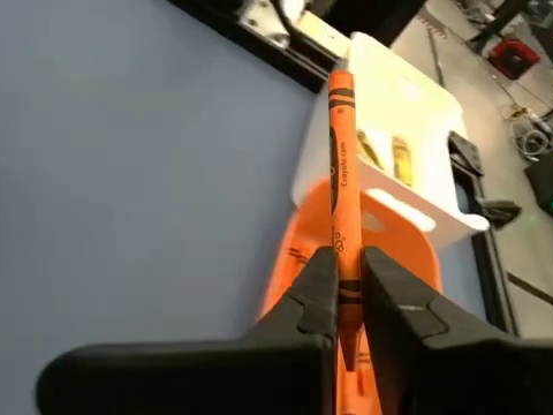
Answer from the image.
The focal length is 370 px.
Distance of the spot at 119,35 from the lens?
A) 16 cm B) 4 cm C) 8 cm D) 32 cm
D
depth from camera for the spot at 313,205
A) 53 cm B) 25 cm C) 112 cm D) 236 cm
B
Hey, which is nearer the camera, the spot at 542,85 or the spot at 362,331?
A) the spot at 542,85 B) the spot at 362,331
B
